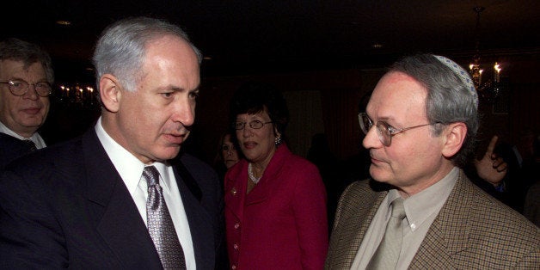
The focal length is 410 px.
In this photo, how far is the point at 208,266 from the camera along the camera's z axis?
1470mm

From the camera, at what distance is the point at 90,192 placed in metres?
1.26

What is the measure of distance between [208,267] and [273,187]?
98 cm

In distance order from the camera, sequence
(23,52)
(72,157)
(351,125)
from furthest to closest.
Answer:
1. (351,125)
2. (23,52)
3. (72,157)

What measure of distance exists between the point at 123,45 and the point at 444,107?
1116 millimetres

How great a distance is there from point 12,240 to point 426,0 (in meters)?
5.41

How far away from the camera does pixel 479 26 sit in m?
6.73

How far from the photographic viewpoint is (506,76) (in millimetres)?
8852

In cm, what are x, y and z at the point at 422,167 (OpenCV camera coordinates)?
(56, 12, 151)

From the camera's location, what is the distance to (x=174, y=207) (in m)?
1.52

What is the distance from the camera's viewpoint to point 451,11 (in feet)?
19.2

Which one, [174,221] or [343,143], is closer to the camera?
[174,221]

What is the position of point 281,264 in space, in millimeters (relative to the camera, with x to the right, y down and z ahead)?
(65, 725, 2311)

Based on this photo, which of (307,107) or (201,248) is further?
(307,107)

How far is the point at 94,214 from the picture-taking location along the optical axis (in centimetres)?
123

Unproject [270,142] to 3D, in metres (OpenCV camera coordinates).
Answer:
(0.00, 0.05, 2.66)

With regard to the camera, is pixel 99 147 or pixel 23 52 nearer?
pixel 99 147

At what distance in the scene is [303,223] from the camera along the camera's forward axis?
2268 mm

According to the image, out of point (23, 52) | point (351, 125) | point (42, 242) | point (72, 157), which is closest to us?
point (42, 242)

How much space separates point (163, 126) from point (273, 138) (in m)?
1.39

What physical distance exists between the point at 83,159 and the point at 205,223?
0.50 meters

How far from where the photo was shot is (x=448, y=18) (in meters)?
6.22

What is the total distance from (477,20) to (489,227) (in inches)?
225
